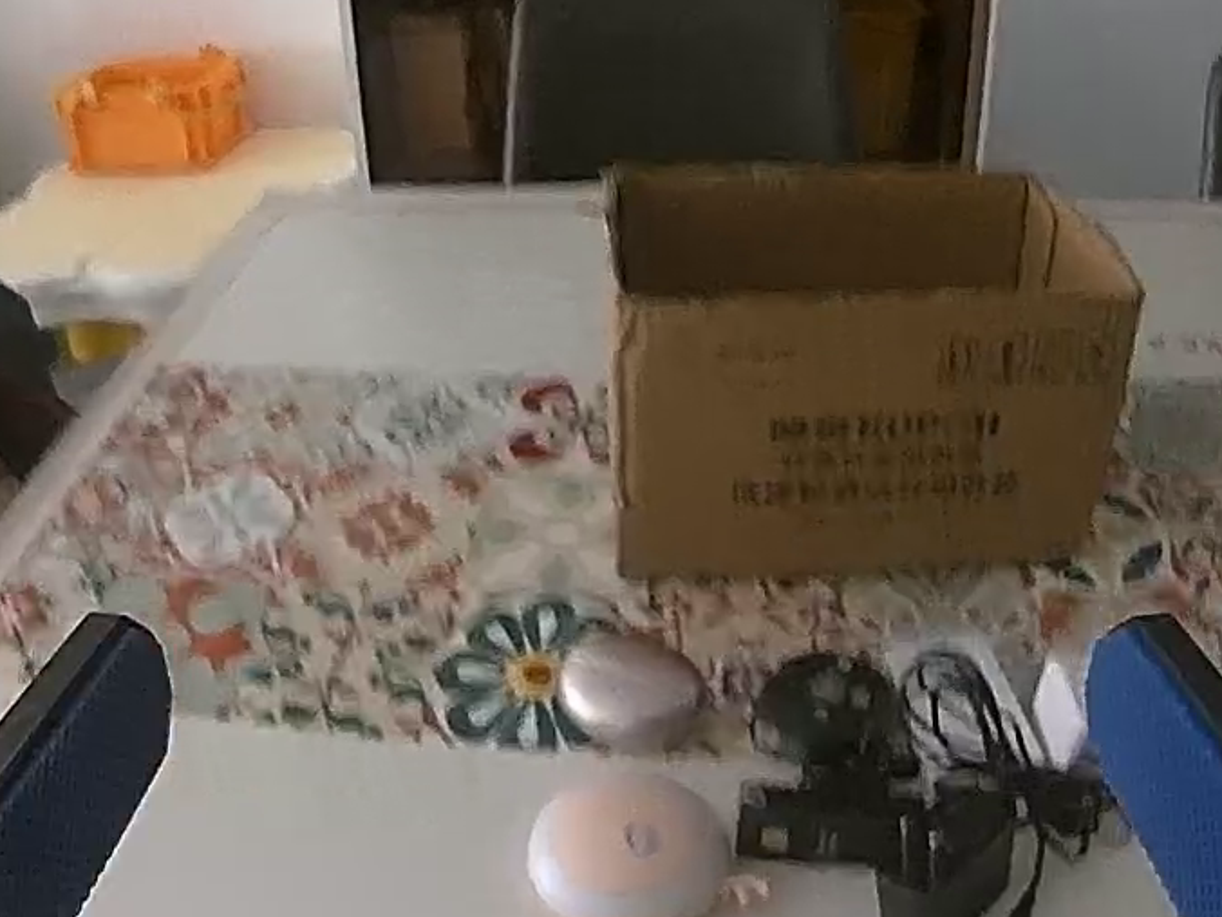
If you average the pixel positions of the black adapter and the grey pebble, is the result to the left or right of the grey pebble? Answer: Right
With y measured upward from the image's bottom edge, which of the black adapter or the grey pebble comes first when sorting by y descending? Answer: The grey pebble
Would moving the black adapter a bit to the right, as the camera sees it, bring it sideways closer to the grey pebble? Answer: No
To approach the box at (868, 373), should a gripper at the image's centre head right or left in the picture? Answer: Right
